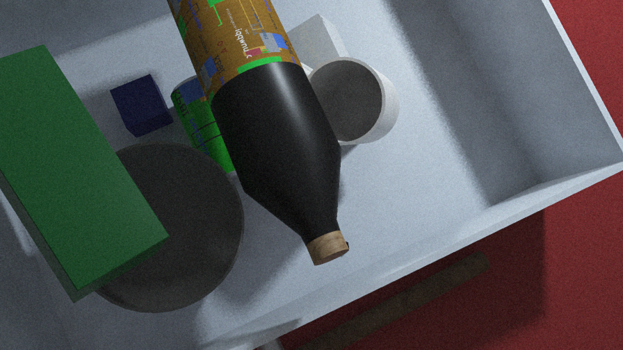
Q1. How far into the scene is the box at pixel x=68, y=179, counting from the camera (inches)? Format: JSON
A1. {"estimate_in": 16.6}

Q2. Range to the cube at pixel x=142, y=106 (inches)? Format: JSON
A2. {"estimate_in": 23.2}

Q3. Work out which of the mug at pixel x=354, y=99 and the bottle at pixel x=267, y=115 is closer to the camera. Format: JSON
A3. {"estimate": "bottle"}

Q4. So how far is the mug at pixel x=354, y=99 from the box at pixel x=68, y=179 (inches)? Format: JSON
A4. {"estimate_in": 11.6}

Q5. Report the depth value at the spot at pixel x=322, y=290. Report lengths in inches. Format: JSON
A5. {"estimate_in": 22.9}

